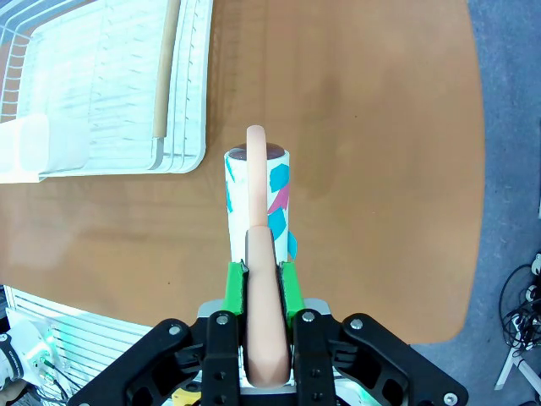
The surface at (264, 343) nearer to the lens than the surface at (183, 65)?
yes

Is the surface at (317, 157) nearer to the camera than the surface at (98, 235), or the other way round?
surface at (317, 157)

From this vantage point, how far off is the surface at (433, 36) in centimeters? Digits only.
35.0

So how far away from us is the surface at (36, 53) in this picture in centimeters? Digits only.
44.9

Guess how far the surface at (312, 149) is from the lens. Use centimeters. Digits only.
39.8

